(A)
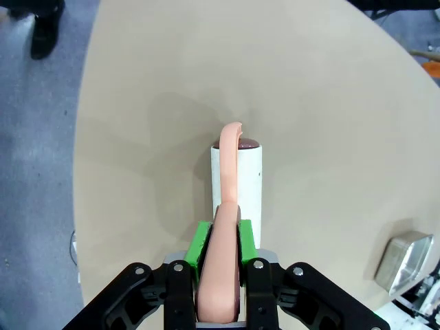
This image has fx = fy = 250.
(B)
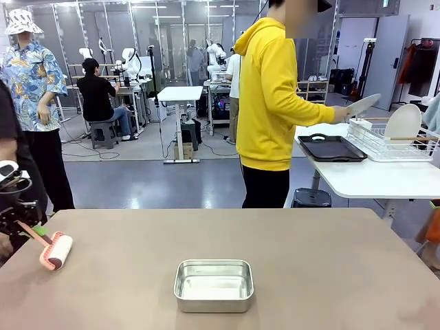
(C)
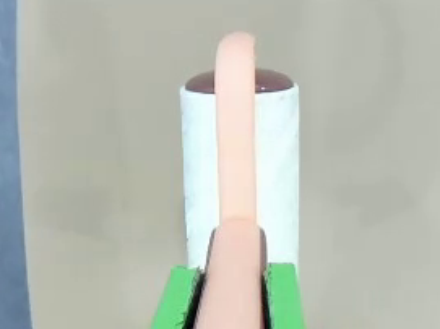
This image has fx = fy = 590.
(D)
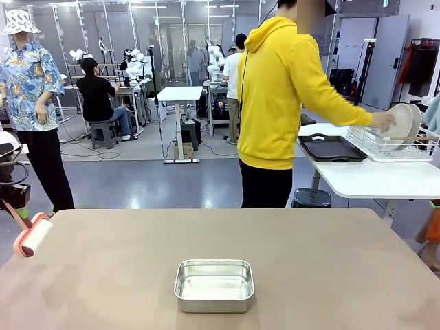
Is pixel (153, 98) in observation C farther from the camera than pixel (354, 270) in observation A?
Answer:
No.
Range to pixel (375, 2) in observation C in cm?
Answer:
About 31.8cm.
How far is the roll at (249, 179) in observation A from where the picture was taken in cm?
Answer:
About 19.5cm.
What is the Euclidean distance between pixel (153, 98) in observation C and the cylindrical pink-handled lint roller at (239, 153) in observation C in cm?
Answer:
About 15.2cm.
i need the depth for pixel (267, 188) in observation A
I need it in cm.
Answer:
About 26.9cm.
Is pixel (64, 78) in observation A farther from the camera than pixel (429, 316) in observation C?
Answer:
Yes.
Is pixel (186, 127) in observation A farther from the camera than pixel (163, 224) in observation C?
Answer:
No.
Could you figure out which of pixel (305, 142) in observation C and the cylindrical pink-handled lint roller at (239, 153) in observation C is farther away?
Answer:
Pixel (305, 142) in observation C.
